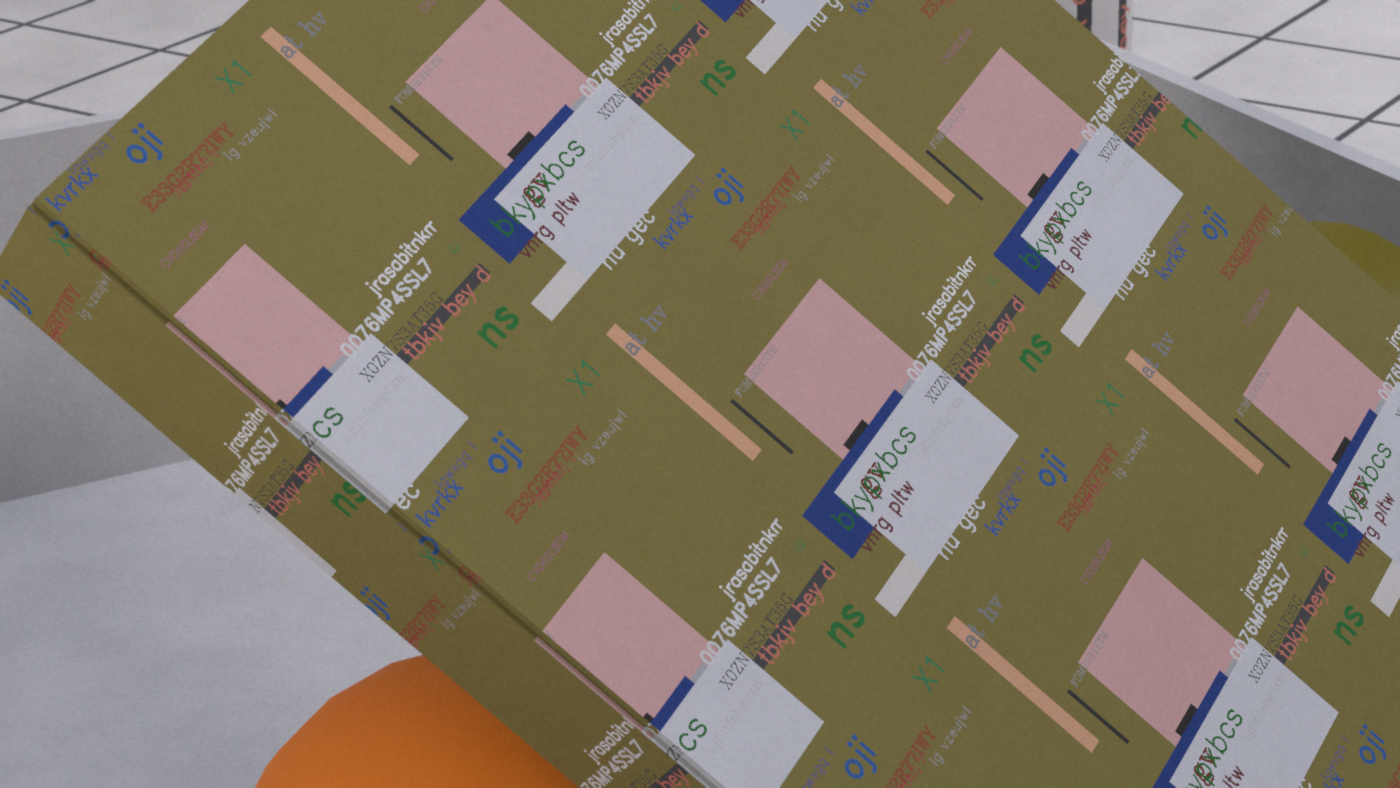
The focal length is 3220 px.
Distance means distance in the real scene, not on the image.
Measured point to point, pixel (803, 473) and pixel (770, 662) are 27 millimeters apart.
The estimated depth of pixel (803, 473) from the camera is 387 millimeters.
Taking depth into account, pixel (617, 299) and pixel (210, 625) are 205 millimeters apart.
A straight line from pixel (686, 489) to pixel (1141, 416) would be 71 millimeters long.
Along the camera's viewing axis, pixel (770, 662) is 372 millimeters out.
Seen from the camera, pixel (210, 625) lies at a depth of 570 millimeters.
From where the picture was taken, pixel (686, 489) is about 378 millimeters away.
